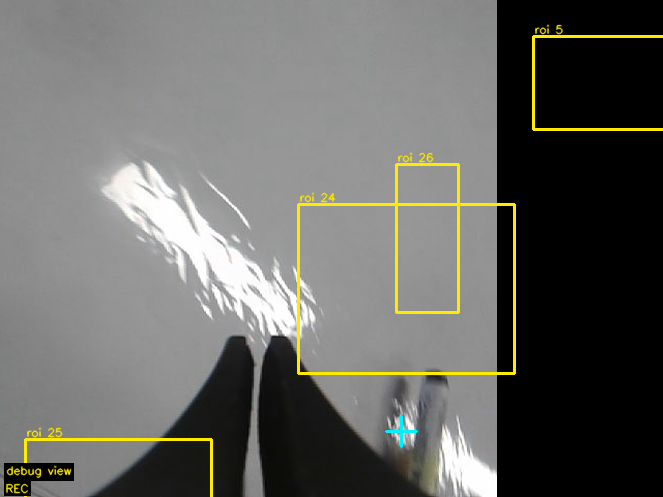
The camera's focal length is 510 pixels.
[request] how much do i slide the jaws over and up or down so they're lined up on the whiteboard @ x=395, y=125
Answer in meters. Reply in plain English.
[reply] To line the gripper up with the whiteboard @ x=395, y=125, it should move 0.09 m right and 0.02 m up.
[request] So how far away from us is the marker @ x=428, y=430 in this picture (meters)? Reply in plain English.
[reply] From the viewpoint of this photo, the marker @ x=428, y=430 is 0.33 m away.
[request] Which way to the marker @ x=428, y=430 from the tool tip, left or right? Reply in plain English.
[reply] Horizontally, the marker @ x=428, y=430 is offset from the gripper to the right.
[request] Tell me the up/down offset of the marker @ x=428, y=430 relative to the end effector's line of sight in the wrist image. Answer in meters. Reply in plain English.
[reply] In the gripper frame, the marker @ x=428, y=430's up/down displacement from the approach line is 0.16 m down.
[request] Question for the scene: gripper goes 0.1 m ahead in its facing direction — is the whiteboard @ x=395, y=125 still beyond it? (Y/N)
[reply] Y.
